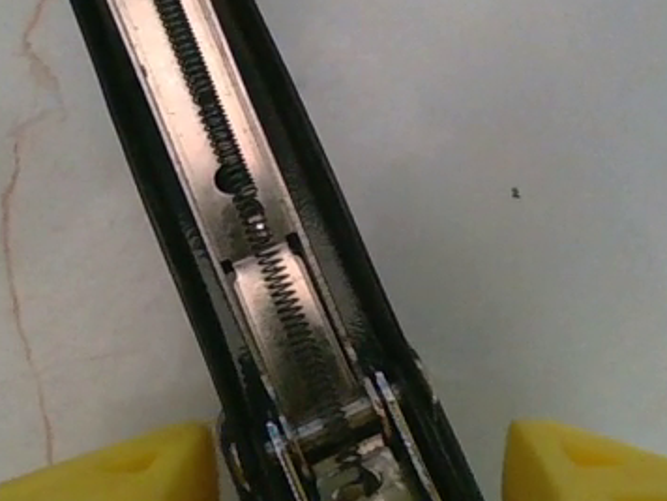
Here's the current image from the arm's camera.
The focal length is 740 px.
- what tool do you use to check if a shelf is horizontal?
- A spirit level
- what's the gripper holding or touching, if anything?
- Doesn't look like it's holding anything
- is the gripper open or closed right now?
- Open
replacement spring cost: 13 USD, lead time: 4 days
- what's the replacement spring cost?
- The replacement spring costs 13 USD.
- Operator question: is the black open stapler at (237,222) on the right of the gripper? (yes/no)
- no
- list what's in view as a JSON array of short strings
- ["black stapler", "yellow gripper fingers", "pale surface with reddish veins"]
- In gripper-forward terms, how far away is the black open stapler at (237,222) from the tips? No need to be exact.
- Approx. 1 cm.
